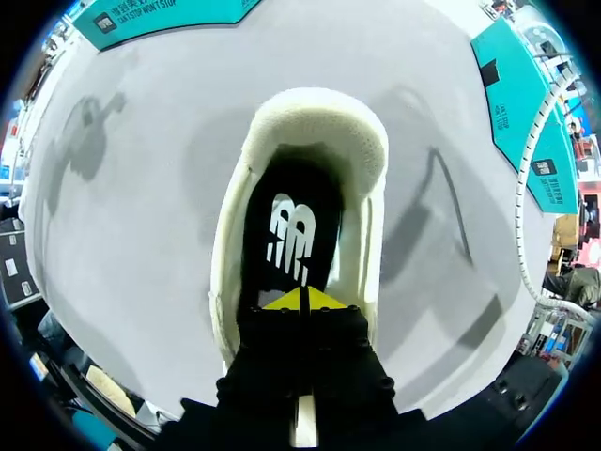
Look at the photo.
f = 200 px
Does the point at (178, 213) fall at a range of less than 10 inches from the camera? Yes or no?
Yes
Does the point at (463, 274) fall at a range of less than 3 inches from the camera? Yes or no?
No
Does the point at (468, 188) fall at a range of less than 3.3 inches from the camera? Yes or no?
No
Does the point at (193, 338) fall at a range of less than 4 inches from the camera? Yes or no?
No
